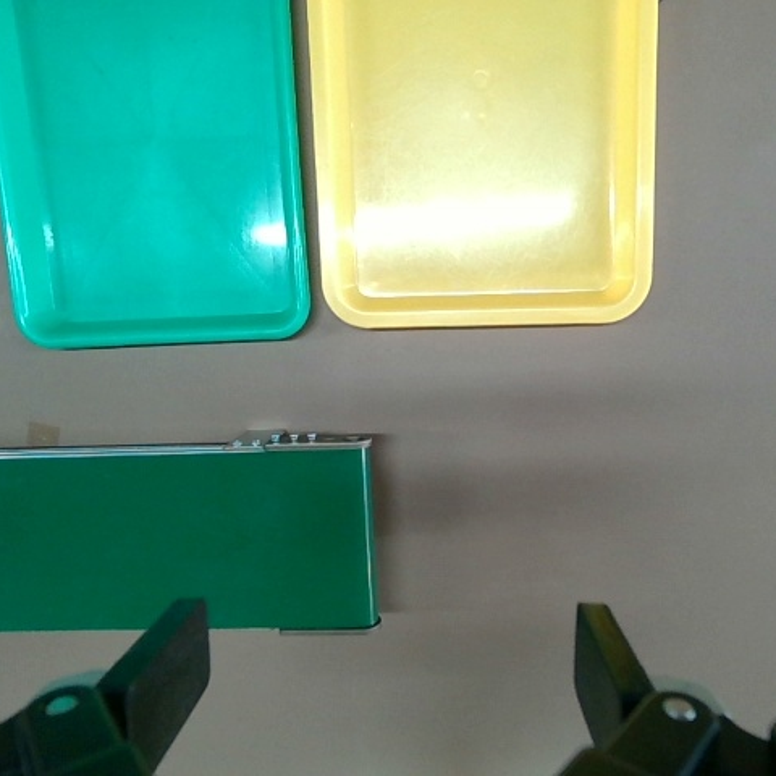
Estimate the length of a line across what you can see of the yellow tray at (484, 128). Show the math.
Real size ~ 26.4 cm
Opposite edges: (317, 164), (652, 164)
Size in the image = 652 - 317 = 335 px
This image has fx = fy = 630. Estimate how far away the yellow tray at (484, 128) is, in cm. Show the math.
Depth = focal length * real size / size in the image = 630 * 26.4 / 335 = 49.6 cm
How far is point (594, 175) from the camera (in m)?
0.511
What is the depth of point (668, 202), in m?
0.512
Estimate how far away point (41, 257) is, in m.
0.535
